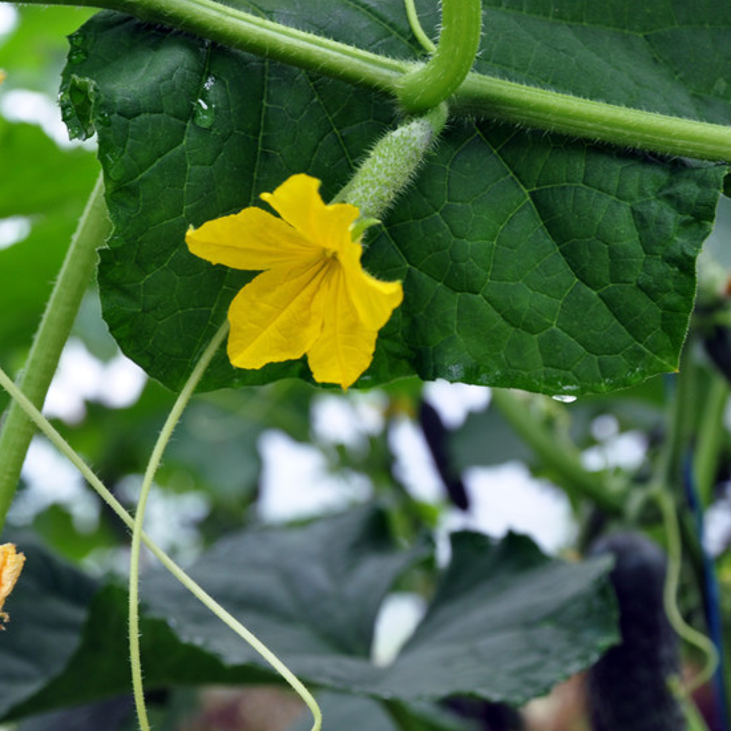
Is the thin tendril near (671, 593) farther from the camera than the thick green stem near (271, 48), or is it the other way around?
The thin tendril
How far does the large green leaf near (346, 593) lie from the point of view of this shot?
0.531 metres
